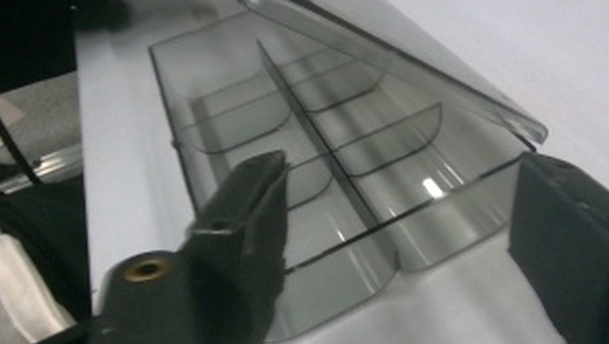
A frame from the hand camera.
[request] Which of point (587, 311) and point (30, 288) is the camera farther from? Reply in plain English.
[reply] My answer is point (30, 288).
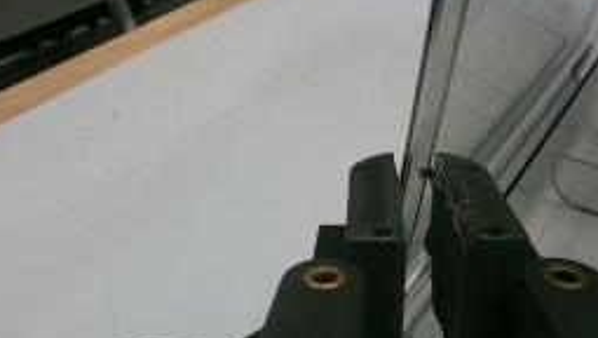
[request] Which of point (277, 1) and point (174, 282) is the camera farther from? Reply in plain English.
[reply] My answer is point (277, 1).
